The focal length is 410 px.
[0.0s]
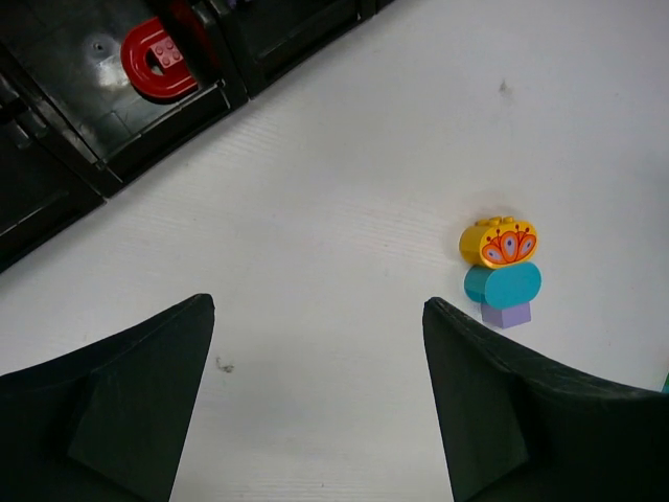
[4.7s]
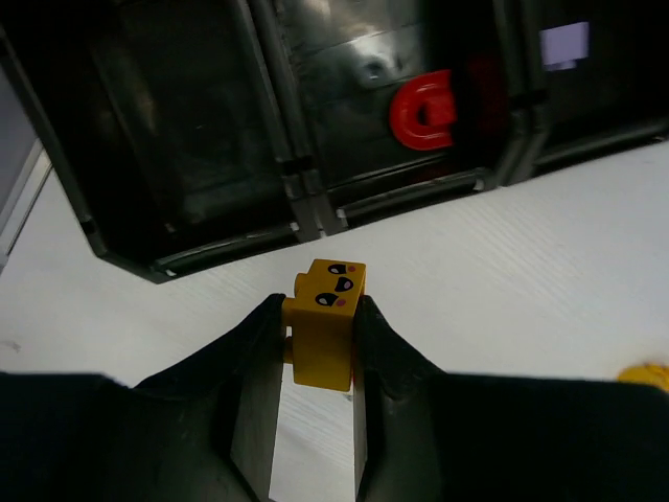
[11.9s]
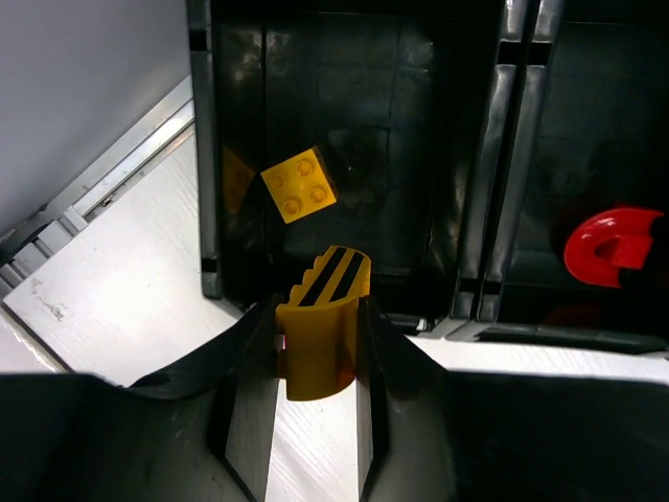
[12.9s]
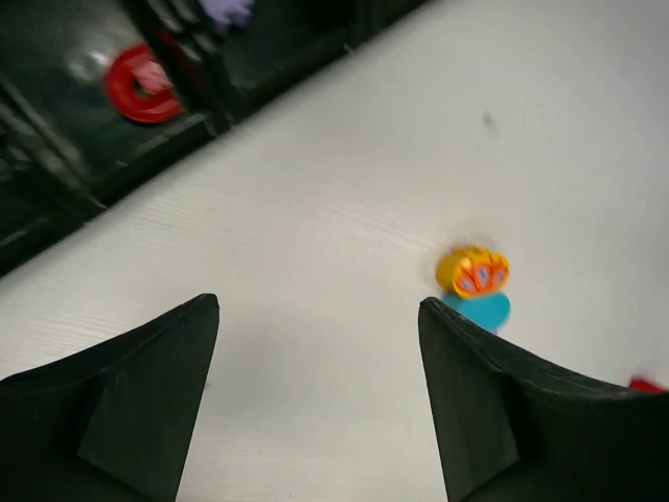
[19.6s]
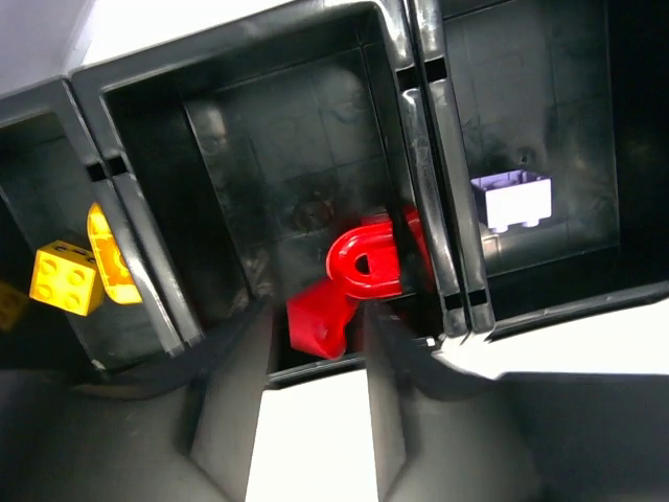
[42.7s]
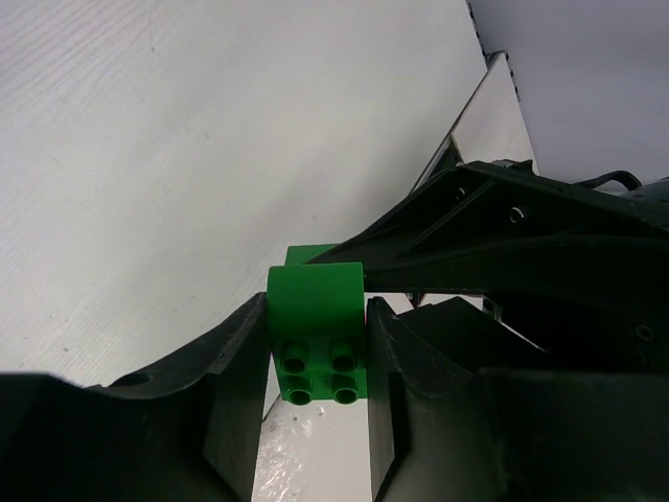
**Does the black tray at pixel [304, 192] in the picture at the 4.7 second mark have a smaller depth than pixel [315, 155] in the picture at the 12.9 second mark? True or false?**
True

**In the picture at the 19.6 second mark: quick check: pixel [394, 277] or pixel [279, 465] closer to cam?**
Pixel [394, 277]

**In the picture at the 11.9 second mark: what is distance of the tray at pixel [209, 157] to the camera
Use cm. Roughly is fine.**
About 17 centimetres

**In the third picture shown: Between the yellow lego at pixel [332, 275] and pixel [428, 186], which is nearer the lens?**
The yellow lego at pixel [332, 275]

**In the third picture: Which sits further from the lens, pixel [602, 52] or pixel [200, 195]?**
Pixel [602, 52]

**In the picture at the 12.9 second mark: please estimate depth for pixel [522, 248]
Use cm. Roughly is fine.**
About 43 centimetres

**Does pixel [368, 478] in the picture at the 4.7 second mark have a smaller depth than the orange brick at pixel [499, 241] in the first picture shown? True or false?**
True

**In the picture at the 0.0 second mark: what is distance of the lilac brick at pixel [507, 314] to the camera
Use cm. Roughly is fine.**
About 37 centimetres

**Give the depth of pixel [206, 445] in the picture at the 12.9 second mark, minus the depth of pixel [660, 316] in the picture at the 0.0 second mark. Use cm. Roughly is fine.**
-12 centimetres

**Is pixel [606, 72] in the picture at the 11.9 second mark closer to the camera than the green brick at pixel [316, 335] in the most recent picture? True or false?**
False

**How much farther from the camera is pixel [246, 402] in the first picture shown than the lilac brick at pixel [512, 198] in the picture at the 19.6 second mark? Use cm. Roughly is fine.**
14 centimetres

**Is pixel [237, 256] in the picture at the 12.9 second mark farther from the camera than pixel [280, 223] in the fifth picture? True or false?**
True

